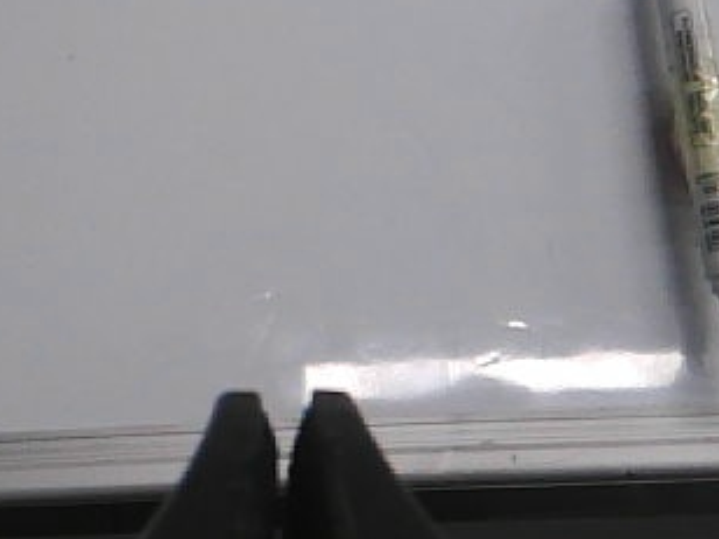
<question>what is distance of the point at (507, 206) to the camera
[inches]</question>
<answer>14.4</answer>
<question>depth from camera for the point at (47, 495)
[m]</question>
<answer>0.332</answer>
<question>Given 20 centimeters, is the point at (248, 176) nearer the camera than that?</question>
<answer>no</answer>
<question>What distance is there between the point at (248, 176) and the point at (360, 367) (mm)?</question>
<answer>68</answer>
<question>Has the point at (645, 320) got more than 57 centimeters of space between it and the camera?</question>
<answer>no</answer>
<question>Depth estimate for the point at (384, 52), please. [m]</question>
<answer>0.369</answer>
